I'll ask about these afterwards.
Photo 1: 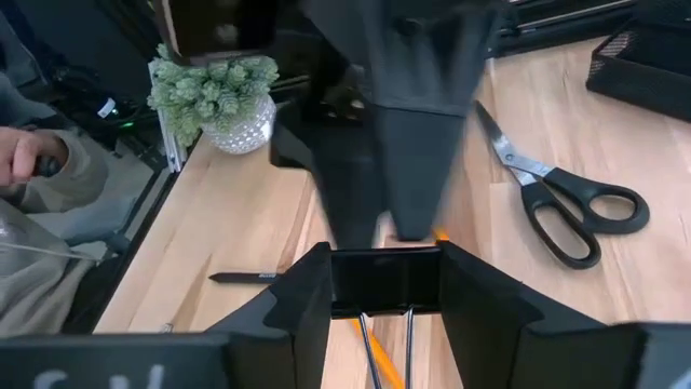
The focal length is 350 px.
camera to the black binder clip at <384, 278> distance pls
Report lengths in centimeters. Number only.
10.0
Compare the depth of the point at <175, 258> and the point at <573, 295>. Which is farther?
point at <175, 258>
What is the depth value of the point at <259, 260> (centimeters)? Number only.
34.1
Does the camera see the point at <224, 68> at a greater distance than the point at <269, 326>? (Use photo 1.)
yes
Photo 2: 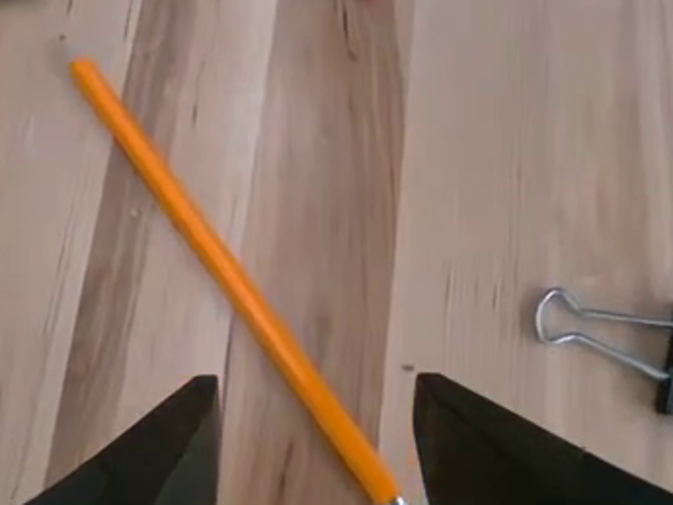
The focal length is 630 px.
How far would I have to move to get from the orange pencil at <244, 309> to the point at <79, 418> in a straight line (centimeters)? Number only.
5.4
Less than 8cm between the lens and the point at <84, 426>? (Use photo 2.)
no
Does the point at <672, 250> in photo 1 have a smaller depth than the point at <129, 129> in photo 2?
no
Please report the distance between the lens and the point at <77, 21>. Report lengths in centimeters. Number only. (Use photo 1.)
55.4
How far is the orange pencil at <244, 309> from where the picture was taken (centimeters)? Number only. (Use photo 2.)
17.1
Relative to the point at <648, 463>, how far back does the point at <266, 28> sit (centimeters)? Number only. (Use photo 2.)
3.2
